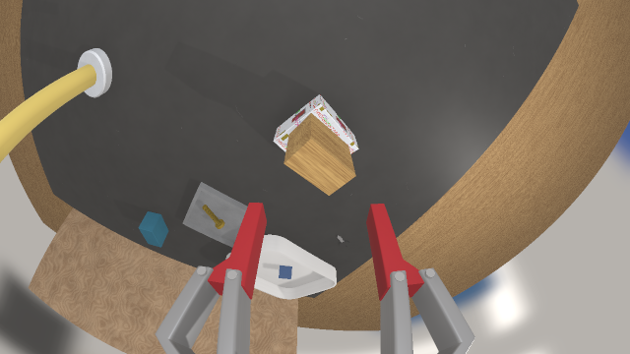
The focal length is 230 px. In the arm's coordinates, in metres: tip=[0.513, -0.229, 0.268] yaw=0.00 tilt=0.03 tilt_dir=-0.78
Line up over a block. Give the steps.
Block: at (319, 155)
Spot straight below the gripper: (314, 92)
Error right in the picture ≈ 0.004 m
Error up in the picture ≈ -0.035 m
Picture right, in the arm's axes = (cos(yaw), sin(yaw)) = (cos(0.00), sin(0.00)) = (1.000, 0.000)
Picture up, in the arm's axes = (-sin(yaw), cos(yaw)) = (0.000, 1.000)
Move = error right × picture right + error up × picture up = 0.004 × (1.000, 0.000) + (-0.035) × (0.000, 1.000) = (0.004, -0.035) m
Target = tip + move = (0.513, -0.229) + (0.004, -0.035) = (0.517, -0.264) m
Length of the move = √(0.004² + (-0.035)²) = 0.035 m
Lined up before the move (within 0.02 m)? 0.035 ≥ 0.02, so no
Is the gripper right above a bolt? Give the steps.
Bolt: at (214, 216)
Spot straight below the gripper: (314, 92)
Error right in the picture ≈ -0.214 m
Error up in the picture ≈ -0.246 m
Picture right, in the arm's axes = (cos(yaw), sin(yaw)) = (cos(0.00), sin(0.00)) = (1.000, 0.000)
Picture up, in the arm's axes = (-sin(yaw), cos(yaw)) = (0.000, 1.000)
Move = error right × picture right + error up × picture up = -0.214 × (1.000, 0.000) + (-0.246) × (0.000, 1.000) = (-0.214, -0.246) m
Target = tip + move = (0.513, -0.229) + (-0.214, -0.246) = (0.299, -0.475) m
Length of the move = √((-0.214)² + (-0.246)²) = 0.326 m
Lined up (within 0.02 m)? 0.326 ≥ 0.02, so no
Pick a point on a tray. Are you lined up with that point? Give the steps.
Tray: at (220, 209)
Spot straight below the gripper: (314, 92)
Error right in the picture ≈ -0.201 m
Error up in the picture ≈ -0.238 m
Picture right, in the arm's axes = (cos(yaw), sin(yaw)) = (cos(0.00), sin(0.00)) = (1.000, 0.000)
Picture up, in the arm's axes = (-sin(yaw), cos(yaw)) = (0.000, 1.000)
Move = error right × picture right + error up × picture up = -0.201 × (1.000, 0.000) + (-0.238) × (0.000, 1.000) = (-0.201, -0.238) m
Target = tip + move = (0.513, -0.229) + (-0.201, -0.238) = (0.312, -0.467) m
Length of the move = √((-0.201)² + (-0.238)²) = 0.312 m
Lined up (within 0.02 m)? 0.312 ≥ 0.02, so no
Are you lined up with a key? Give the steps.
Key: at (343, 242)
Spot straight below the gripper: (314, 92)
Error right in the picture ≈ 0.066 m
Error up in the picture ≈ -0.351 m
Picture right, in the arm's axes = (cos(yaw), sin(yaw)) = (cos(0.00), sin(0.00)) = (1.000, 0.000)
Picture up, in the arm's axes = (-sin(yaw), cos(yaw)) = (0.000, 1.000)
Move = error right × picture right + error up × picture up = 0.066 × (1.000, 0.000) + (-0.351) × (0.000, 1.000) = (0.066, -0.351) m
Target = tip + move = (0.513, -0.229) + (0.066, -0.351) = (0.579, -0.580) m
Length of the move = √(0.066² + (-0.351)²) = 0.357 m
Lined up (within 0.02 m)? 0.357 ≥ 0.02, so no
